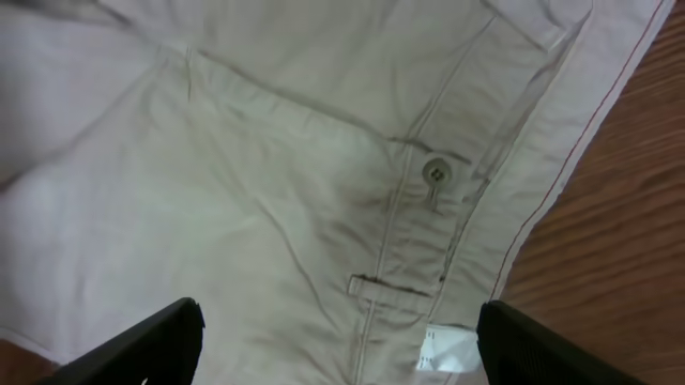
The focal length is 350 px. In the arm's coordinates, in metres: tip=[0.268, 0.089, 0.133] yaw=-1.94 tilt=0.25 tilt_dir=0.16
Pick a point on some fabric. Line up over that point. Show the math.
Fabric: at (233, 190)
Spot straight below the gripper: (368, 198)
Offset right in the picture ≈ -0.096 m
Offset up in the picture ≈ 0.001 m
Picture right, in the arm's axes = (cos(yaw), sin(yaw)) = (cos(-1.94), sin(-1.94)) = (-0.361, -0.933)
Picture up, in the arm's axes = (-sin(yaw), cos(yaw)) = (0.933, -0.361)
Move = offset right × picture right + offset up × picture up = -0.096 × (-0.361, -0.933) + 0.001 × (0.933, -0.361) = (0.036, 0.089) m
Goal = tip + move = (0.268, 0.089) + (0.036, 0.089) = (0.304, 0.178) m
Distance to move = √(0.036² + 0.089²) = 0.096 m
Lined up already (within 0.02 m)? 0.096 ≥ 0.02, so no
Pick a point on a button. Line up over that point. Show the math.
Button: at (436, 172)
Spot straight below the gripper: (368, 198)
Offset right in the picture ≈ 0.044 m
Offset up in the picture ≈ 0.019 m
Picture right, in the arm's axes = (cos(yaw), sin(yaw)) = (cos(-1.94), sin(-1.94)) = (-0.361, -0.933)
Picture up, in the arm's axes = (-sin(yaw), cos(yaw)) = (0.933, -0.361)
Move = offset right × picture right + offset up × picture up = 0.044 × (-0.361, -0.933) + 0.019 × (0.933, -0.361) = (0.002, -0.048) m
Goal = tip + move = (0.268, 0.089) + (0.002, -0.048) = (0.270, 0.041) m
Distance to move = √(0.002² + (-0.048)²) = 0.048 m
Lined up already (within 0.02 m)? 0.048 ≥ 0.02, so no
